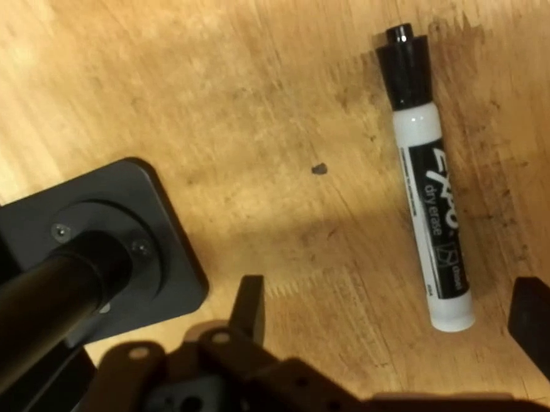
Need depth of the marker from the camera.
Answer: 0.173 m
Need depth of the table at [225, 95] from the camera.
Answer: 0.188 m
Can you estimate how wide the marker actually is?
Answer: 0.016 m
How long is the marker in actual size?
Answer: 0.121 m
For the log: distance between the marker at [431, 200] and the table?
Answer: 0.092 m
